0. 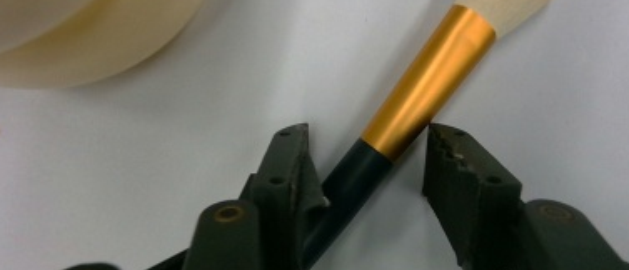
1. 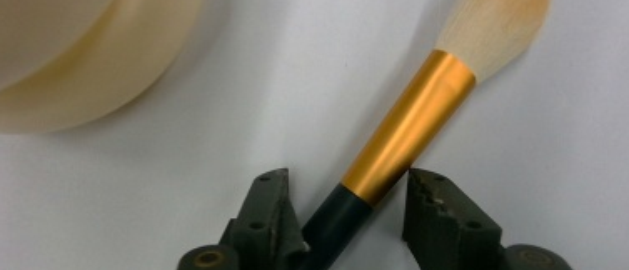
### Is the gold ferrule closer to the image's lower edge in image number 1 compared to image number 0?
yes

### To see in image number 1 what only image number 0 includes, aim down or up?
down

